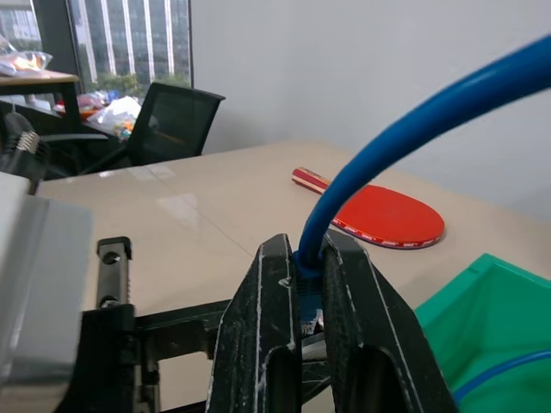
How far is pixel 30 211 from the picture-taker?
0.08 metres

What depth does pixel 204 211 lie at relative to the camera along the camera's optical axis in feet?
1.54

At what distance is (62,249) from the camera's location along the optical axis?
8.7 cm

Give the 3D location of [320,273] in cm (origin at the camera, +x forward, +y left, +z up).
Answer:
(8.6, -1.3, -1.7)

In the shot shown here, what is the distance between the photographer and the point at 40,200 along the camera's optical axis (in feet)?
0.29

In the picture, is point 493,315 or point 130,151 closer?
point 493,315

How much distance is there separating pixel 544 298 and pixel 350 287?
236 mm

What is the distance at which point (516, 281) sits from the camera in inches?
9.20

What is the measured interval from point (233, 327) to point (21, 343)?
1.79 inches

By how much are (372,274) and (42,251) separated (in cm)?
7.9

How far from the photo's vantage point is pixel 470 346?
249 mm

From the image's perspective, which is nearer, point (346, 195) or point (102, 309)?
point (346, 195)

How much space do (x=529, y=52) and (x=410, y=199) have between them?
1.685 feet

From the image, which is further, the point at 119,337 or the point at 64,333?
the point at 119,337

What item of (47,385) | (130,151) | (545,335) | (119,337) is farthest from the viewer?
(130,151)

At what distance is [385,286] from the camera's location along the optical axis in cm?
7.0

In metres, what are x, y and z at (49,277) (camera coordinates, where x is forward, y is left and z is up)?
(0.081, 0.053, -0.017)

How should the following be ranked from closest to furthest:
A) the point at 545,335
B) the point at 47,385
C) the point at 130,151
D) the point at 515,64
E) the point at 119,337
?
the point at 515,64, the point at 47,385, the point at 119,337, the point at 545,335, the point at 130,151

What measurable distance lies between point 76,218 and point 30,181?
0.049ft

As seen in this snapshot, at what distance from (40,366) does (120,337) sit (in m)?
0.04

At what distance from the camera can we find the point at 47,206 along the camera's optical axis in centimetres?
9.0

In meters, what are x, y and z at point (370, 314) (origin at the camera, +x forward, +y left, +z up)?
(0.063, -0.019, -0.020)

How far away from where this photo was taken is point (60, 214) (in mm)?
92
